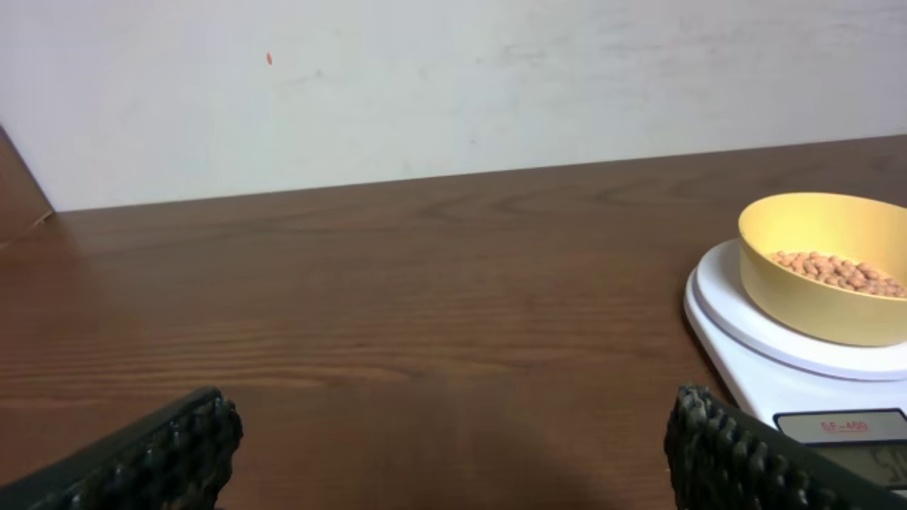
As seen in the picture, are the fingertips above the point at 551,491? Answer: yes
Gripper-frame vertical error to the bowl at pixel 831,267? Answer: 0.066 m down
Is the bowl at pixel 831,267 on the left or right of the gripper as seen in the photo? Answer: right
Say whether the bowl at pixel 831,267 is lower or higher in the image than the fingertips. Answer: higher
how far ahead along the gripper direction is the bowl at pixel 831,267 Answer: approx. 0.195 m
